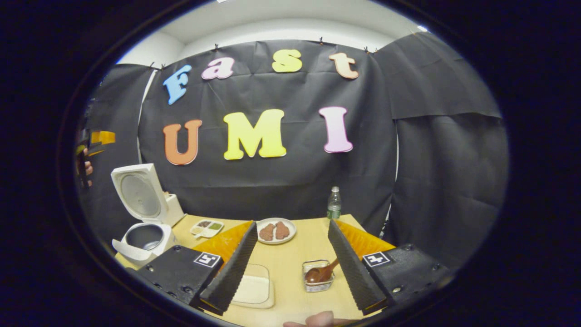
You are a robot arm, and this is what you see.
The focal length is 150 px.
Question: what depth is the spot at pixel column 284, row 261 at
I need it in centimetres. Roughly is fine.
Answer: 41 centimeters.

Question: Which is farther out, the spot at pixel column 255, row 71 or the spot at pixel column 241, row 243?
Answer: The spot at pixel column 255, row 71.

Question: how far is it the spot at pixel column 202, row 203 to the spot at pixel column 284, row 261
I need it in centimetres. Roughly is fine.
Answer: 66 centimeters.

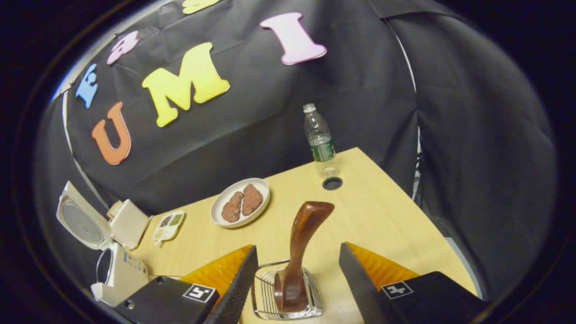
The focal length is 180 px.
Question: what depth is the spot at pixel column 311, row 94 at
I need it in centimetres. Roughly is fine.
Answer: 61 centimeters.

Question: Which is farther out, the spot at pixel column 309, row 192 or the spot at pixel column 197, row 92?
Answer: The spot at pixel column 197, row 92.

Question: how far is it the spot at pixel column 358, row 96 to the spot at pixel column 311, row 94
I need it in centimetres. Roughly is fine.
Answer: 19 centimeters.

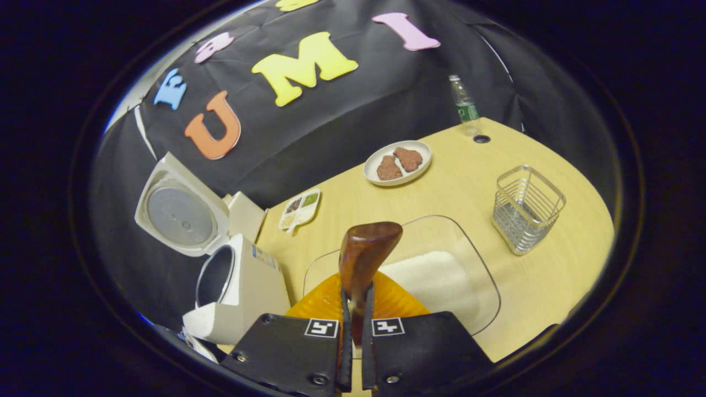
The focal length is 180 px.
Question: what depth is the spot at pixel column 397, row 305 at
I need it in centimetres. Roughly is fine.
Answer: 9 centimeters.

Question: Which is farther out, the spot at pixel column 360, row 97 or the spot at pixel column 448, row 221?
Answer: The spot at pixel column 360, row 97.

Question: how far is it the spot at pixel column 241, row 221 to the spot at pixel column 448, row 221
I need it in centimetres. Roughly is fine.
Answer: 63 centimeters.

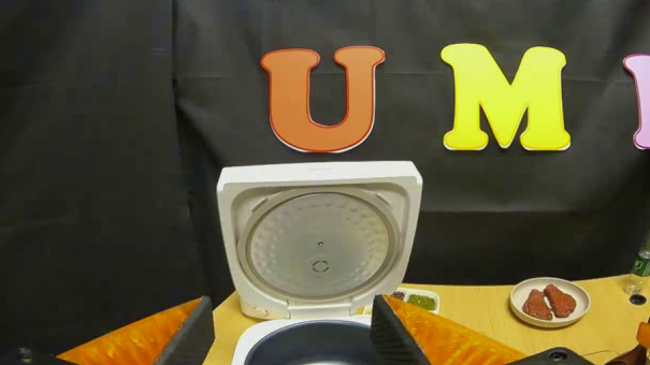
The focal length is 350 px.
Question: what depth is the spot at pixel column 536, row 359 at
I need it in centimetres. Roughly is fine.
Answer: 8 centimeters.

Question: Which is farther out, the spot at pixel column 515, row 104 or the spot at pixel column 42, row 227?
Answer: The spot at pixel column 515, row 104.

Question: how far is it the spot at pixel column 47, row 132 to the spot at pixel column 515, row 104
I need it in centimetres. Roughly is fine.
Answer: 107 centimeters.

